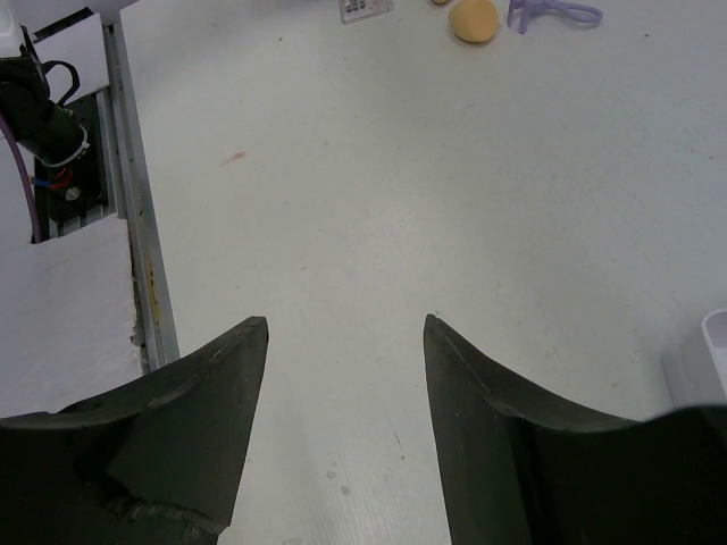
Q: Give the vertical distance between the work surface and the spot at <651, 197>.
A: 0 mm
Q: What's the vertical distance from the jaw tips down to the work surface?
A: 207 mm
